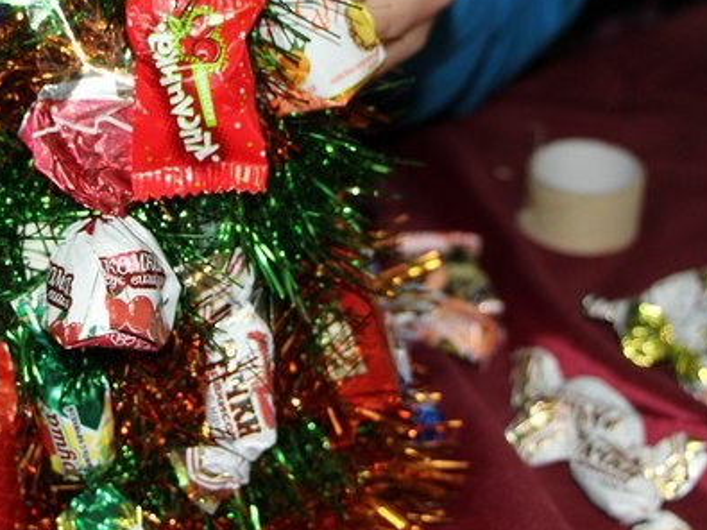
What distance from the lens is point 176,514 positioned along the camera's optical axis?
0.61 meters

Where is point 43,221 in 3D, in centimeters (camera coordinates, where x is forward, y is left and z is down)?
(56, 13, -2)

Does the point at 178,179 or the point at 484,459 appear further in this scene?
the point at 484,459

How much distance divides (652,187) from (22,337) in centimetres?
55

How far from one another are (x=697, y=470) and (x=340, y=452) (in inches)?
8.1

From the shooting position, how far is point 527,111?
3.49 ft

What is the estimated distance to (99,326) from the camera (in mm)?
516

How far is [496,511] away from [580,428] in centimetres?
8

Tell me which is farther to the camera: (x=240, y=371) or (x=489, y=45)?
(x=489, y=45)

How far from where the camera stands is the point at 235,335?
57cm

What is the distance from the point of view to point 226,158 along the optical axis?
533 mm

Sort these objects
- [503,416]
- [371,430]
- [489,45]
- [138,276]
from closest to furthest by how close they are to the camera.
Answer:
1. [138,276]
2. [371,430]
3. [503,416]
4. [489,45]

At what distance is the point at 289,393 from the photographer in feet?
2.02

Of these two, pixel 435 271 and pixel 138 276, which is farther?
pixel 435 271

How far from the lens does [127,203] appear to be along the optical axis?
55 cm

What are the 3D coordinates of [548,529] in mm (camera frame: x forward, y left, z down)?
(681, -98, 133)

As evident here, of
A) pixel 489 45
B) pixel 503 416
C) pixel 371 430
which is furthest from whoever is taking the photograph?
pixel 489 45

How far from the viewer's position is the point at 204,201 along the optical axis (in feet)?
1.86

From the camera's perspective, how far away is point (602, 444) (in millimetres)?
729

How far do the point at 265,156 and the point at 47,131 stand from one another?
0.09 meters

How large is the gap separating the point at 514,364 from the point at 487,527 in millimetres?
137

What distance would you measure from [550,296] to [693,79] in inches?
14.3

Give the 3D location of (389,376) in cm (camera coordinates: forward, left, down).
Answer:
(64, -2, 5)
